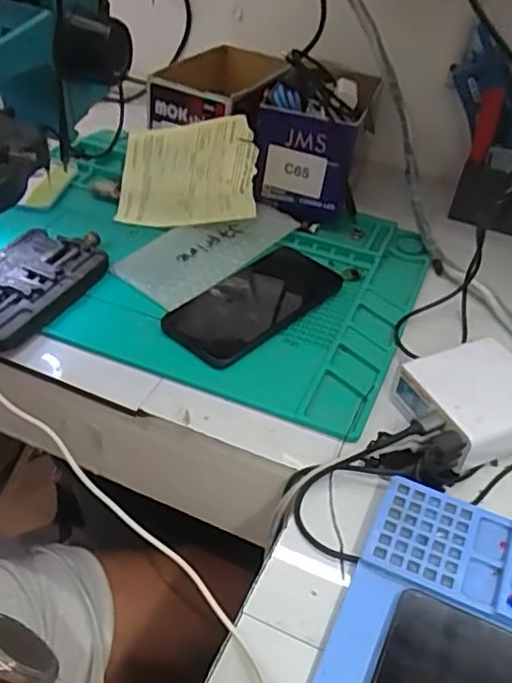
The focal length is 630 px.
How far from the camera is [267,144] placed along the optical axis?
2.077 feet

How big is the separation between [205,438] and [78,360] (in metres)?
0.131

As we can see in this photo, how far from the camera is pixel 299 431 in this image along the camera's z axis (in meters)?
0.468

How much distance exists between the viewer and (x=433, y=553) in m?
0.379

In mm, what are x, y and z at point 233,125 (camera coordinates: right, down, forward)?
(-21, -202, 631)

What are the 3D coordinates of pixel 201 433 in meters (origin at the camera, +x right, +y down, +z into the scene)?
(-0.040, 0.069, 0.459)

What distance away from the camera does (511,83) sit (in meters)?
0.659

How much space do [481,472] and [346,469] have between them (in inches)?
3.93

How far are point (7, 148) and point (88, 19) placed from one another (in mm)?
121

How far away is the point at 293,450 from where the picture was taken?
449 millimetres

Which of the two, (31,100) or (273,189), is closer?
(31,100)

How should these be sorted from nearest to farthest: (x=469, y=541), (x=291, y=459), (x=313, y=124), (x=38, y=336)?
(x=469, y=541)
(x=291, y=459)
(x=38, y=336)
(x=313, y=124)

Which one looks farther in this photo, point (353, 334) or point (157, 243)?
point (157, 243)

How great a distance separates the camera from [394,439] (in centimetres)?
43.6

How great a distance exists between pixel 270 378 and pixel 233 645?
217 mm

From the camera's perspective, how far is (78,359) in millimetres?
512

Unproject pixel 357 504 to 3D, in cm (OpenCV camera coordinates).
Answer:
(6.9, 11.1, 42.0)

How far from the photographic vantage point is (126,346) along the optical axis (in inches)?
20.36

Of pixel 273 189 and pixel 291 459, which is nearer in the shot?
pixel 291 459

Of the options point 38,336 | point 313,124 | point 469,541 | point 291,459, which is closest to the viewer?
point 469,541

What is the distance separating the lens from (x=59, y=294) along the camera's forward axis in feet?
1.801

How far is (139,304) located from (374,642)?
0.343 metres

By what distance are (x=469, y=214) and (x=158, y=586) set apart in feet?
1.652
